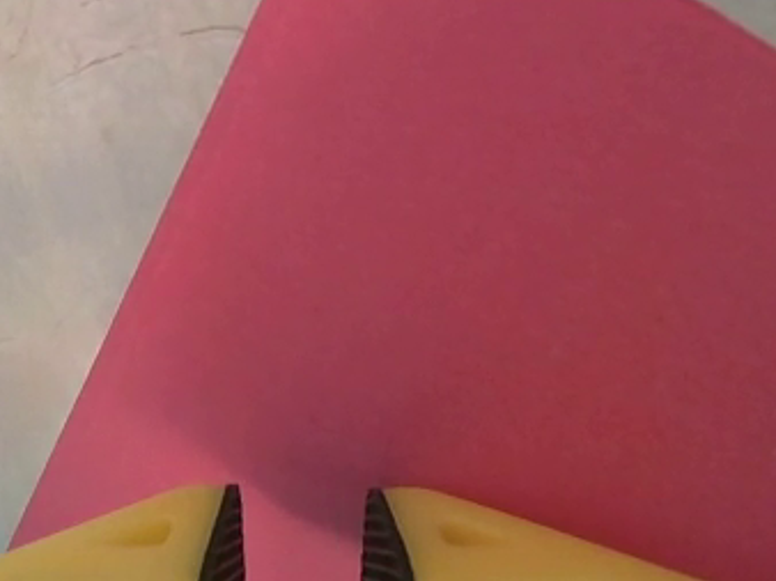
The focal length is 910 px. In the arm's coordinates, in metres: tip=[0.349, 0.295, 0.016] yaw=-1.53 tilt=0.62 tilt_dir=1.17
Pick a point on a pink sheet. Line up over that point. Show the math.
Pink sheet: pixel (520, 242)
Where the gripper would land: (330, 508)
Offset right in the picture: about 0.019 m
Offset up in the picture: about 0.033 m
Picture right, in the arm's axes = (cos(yaw), sin(yaw)) = (cos(-1.53), sin(-1.53)) = (0.041, -0.999)
Picture up, in the arm's axes = (-sin(yaw), cos(yaw)) = (0.999, 0.041)
Move = offset right * picture right + offset up * picture up = 0.019 * (0.041, -0.999) + 0.033 * (0.999, 0.041) = (0.034, -0.018) m
Target = tip + move = (0.349, 0.295) + (0.034, -0.018) = (0.383, 0.277) m
Distance to move = sqrt(0.034^2 + (-0.018)^2) = 0.038 m
Lined up already (within 0.02 m)? 0.038 >= 0.02, so no
